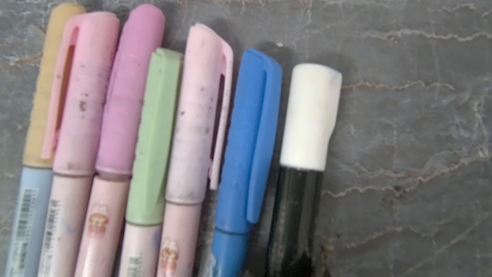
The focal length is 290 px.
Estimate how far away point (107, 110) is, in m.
0.103
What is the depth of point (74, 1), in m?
0.122
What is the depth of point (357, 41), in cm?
10.5
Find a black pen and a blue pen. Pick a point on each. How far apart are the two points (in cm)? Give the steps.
Black pen: pixel (314, 91), depth ≈ 9.2 cm
Blue pen: pixel (252, 130), depth ≈ 9.3 cm
Gap across the image ≈ 2.3 cm
Depth gap = 9.3 - 9.2 = 0.1 cm
Total distance = √(gap across the image² + depth gap²) = √(2.3² + 0.1²) = 2.3 cm
